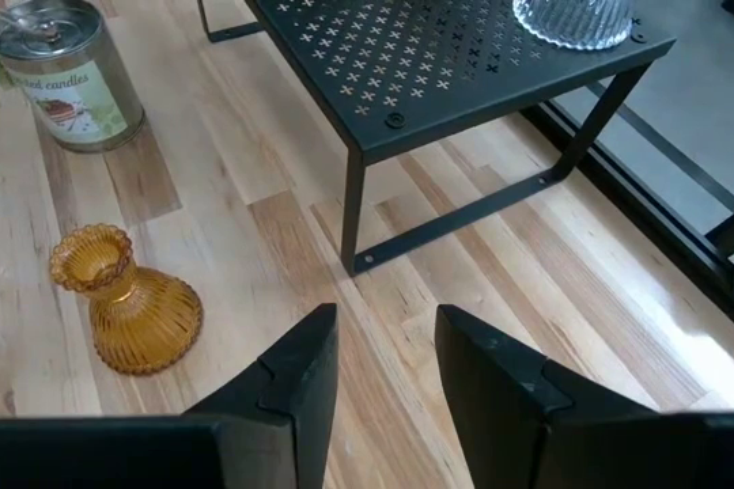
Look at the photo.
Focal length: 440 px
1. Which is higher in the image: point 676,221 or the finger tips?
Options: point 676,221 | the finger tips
point 676,221
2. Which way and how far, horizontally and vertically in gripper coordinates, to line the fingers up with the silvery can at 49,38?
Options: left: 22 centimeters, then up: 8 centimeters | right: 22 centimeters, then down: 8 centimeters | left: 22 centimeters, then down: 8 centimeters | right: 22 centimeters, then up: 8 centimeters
left: 22 centimeters, then up: 8 centimeters
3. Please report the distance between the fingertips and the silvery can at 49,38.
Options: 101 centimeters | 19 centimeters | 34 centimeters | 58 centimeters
34 centimeters
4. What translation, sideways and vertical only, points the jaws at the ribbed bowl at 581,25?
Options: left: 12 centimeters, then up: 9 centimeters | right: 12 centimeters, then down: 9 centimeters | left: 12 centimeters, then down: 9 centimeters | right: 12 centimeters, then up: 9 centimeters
right: 12 centimeters, then up: 9 centimeters
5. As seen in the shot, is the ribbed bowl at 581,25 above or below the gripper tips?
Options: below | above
above
